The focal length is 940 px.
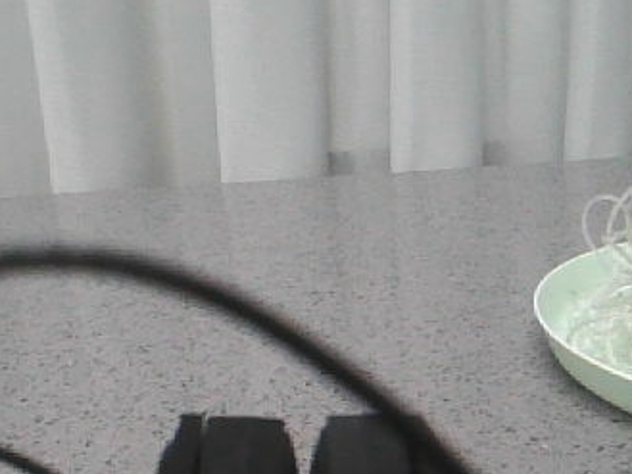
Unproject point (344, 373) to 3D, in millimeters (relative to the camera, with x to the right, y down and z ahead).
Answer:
(9, 42, 290)

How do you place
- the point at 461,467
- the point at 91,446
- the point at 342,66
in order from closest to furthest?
the point at 461,467
the point at 91,446
the point at 342,66

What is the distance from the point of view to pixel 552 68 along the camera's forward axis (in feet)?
2.341

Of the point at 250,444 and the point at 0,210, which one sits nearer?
the point at 250,444

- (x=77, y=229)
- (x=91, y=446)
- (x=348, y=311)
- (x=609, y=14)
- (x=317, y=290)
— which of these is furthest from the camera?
(x=609, y=14)

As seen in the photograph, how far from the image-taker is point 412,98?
0.692 metres

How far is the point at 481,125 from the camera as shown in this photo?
0.725m

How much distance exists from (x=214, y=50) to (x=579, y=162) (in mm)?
279

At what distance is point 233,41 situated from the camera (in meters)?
0.683

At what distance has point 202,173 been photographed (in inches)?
29.71

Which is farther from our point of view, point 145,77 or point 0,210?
point 145,77

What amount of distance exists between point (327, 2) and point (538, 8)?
0.513 ft

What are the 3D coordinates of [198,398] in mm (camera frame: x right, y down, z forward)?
(-47, 64, 372)

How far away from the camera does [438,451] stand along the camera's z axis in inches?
4.00

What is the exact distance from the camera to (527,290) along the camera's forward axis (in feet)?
1.504

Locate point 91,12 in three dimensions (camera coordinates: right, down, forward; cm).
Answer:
(-16.5, -16.5, 69.8)

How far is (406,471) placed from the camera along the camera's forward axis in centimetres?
10.4

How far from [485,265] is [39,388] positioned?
0.768 feet

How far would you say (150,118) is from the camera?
74.8cm

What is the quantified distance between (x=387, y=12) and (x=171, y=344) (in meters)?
0.362

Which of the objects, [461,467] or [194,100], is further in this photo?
[194,100]

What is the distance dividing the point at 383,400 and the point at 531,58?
64.2 centimetres

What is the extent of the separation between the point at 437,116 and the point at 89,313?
333mm
